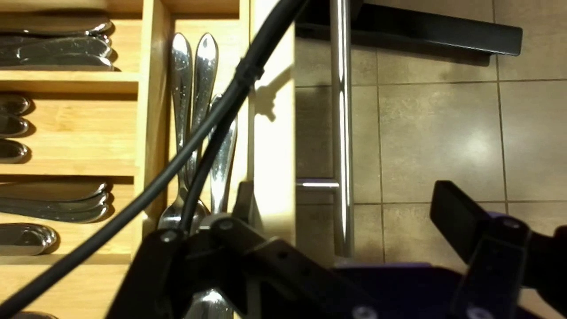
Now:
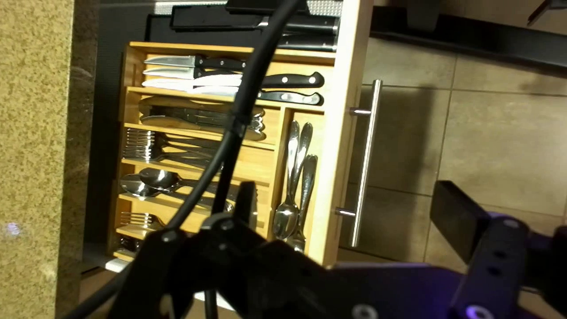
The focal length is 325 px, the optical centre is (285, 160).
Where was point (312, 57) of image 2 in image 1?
out of view
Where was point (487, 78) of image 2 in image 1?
[409, 70]
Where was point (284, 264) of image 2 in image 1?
on the gripper
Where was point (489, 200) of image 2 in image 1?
hidden
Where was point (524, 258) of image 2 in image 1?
on the gripper
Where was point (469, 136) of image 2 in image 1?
[404, 131]
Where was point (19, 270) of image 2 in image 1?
out of view
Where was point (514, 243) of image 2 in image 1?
on the gripper
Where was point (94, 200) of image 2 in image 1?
out of view
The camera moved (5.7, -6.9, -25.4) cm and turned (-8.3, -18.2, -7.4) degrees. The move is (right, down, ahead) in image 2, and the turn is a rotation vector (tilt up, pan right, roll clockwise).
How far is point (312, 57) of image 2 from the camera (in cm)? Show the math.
Match in image 1: out of view, so can't triangulate
Depth by eye ≈ 45.1 cm
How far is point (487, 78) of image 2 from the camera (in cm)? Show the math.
Match in image 1: (409, 70)
Lens distortion: small
Corrected for the turn = (409, 70) rotated by (8.3, 18.2, 7.4) degrees = (580, 20)
Disparity in x = 580 - 487 = 93 px
Pixels from centre = 580 - 285 = 295 px
Depth = (focal length · move right - pixels from centre · move ahead) / disparity = (325 · 5.7 - 295 · (-25.4)) / 93 = (1852.5 - (-7493)) / 93 = 9345.5 / 93 = 100.5 cm
